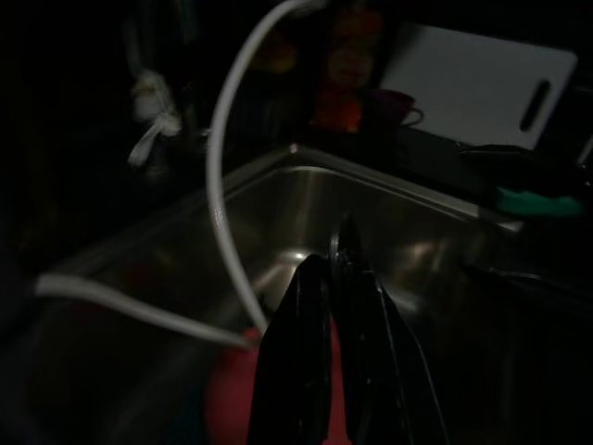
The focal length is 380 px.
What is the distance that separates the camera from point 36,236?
0.307 meters

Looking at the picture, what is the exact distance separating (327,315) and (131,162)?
0.368 metres

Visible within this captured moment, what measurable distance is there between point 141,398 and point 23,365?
16.9 cm

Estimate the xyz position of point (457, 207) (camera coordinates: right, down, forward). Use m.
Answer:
(0.232, -0.017, 0.553)

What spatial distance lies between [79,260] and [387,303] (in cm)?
31.9

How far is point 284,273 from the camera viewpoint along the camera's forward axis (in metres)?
0.631

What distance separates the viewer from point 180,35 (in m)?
0.448

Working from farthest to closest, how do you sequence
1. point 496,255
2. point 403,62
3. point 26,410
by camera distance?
point 403,62 > point 496,255 > point 26,410

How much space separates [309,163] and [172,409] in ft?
1.297

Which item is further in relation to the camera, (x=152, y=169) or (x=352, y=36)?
(x=352, y=36)

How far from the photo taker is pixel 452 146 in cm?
71.5

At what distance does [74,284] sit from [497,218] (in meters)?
0.522

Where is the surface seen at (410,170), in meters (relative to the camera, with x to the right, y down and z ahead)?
(0.177, -0.079, 0.602)

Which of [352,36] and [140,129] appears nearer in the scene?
[140,129]

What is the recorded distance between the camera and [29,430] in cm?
23.5

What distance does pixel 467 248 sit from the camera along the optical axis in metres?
0.544

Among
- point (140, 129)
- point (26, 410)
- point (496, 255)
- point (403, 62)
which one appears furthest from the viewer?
point (403, 62)

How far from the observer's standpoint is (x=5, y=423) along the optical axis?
22.3 centimetres

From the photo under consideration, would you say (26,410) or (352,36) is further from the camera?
(352,36)

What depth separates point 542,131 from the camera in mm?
632

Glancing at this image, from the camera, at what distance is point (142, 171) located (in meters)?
0.419

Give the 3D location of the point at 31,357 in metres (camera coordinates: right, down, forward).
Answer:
(-0.193, 0.099, 0.266)

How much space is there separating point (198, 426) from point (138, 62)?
0.367 metres
